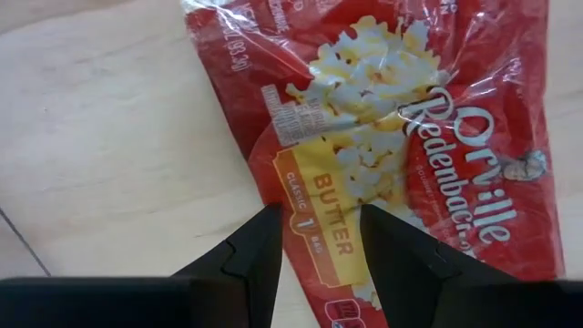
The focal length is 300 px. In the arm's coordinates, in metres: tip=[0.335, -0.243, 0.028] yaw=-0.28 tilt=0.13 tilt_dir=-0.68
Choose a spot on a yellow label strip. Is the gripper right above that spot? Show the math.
Yellow label strip: at (321, 197)
Where the gripper would land: (321, 218)
Gap right in the image ≈ -0.001 m
Gap up in the image ≈ 0.011 m
Image right, in the arm's axes = (cos(yaw), sin(yaw)) = (cos(-0.28), sin(-0.28)) = (0.961, -0.276)
Image up, in the arm's axes = (-sin(yaw), cos(yaw)) = (0.276, 0.961)
Move = gap right × image right + gap up × image up = -0.001 × (0.961, -0.276) + 0.011 × (0.276, 0.961) = (0.002, 0.011) m
New position = tip + move = (0.335, -0.243) + (0.002, 0.011) = (0.337, -0.232) m
Length of the move = √(0.002² + 0.011²) = 0.011 m
Lined up (within 0.02 m)? 0.011 < 0.02, so yes
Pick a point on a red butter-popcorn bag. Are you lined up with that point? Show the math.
Red butter-popcorn bag: at (411, 118)
Where the gripper would land: (321, 218)
Gap right in the image ≈ 0.026 m
Gap up in the image ≈ 0.039 m
Image right, in the arm's axes = (cos(yaw), sin(yaw)) = (cos(-0.28), sin(-0.28)) = (0.961, -0.276)
Image up, in the arm's axes = (-sin(yaw), cos(yaw)) = (0.276, 0.961)
Move = gap right × image right + gap up × image up = 0.026 × (0.961, -0.276) + 0.039 × (0.276, 0.961) = (0.036, 0.030) m
New position = tip + move = (0.335, -0.243) + (0.036, 0.030) = (0.371, -0.213) m
Length of the move = √(0.036² + 0.030²) = 0.047 m
Lined up (within 0.02 m)? 0.047 ≥ 0.02, so no
